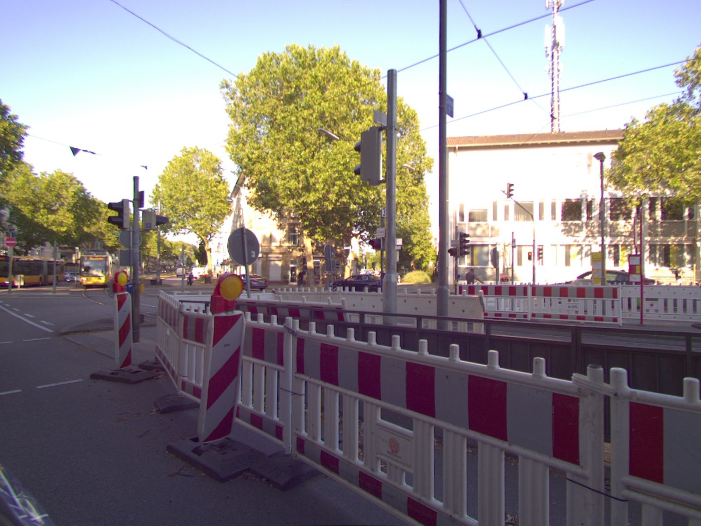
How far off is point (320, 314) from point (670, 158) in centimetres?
2817

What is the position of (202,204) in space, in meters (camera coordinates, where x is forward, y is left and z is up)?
(65.29, 22.14, 8.59)

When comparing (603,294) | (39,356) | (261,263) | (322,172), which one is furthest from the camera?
(261,263)

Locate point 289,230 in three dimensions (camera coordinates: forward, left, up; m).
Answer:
(53.36, 7.50, 3.88)

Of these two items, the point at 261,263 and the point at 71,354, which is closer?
the point at 71,354

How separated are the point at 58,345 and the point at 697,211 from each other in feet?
139

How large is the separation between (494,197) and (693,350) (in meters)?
30.5

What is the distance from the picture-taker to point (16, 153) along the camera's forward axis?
34.5 metres

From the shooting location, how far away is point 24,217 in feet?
201

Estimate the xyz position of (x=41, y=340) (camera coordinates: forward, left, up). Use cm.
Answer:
(928, 655, -160)

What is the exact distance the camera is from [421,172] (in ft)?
148

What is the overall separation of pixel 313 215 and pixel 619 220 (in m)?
25.3

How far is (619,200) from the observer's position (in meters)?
35.6

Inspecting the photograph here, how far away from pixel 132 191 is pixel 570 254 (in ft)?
118

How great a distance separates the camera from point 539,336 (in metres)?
10.3

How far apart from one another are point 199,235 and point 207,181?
735 cm

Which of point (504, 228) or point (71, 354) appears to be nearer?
point (71, 354)

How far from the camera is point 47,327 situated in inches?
450

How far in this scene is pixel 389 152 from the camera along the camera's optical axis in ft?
15.4

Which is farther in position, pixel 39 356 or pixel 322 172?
pixel 322 172

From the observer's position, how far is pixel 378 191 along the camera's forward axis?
4282 cm

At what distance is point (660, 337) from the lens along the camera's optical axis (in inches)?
381

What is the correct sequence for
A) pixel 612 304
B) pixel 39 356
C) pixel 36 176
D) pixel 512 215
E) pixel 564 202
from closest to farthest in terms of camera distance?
pixel 39 356 → pixel 612 304 → pixel 512 215 → pixel 564 202 → pixel 36 176
